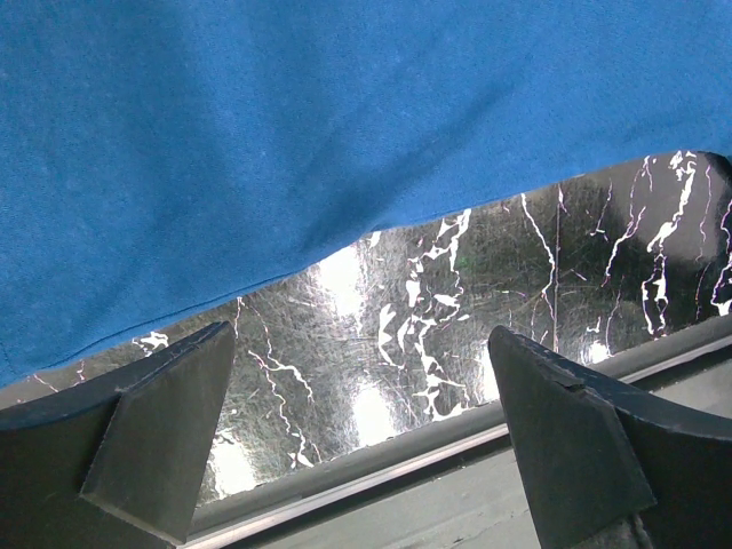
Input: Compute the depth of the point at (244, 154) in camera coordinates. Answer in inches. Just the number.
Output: 6.8
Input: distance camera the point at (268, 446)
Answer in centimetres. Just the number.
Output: 23.2
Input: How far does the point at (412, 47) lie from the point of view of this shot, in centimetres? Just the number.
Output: 17.7
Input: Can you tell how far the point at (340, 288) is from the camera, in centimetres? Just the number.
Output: 21.1
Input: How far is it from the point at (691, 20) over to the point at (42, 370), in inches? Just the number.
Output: 12.9
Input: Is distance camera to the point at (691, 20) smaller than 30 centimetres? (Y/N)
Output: Y
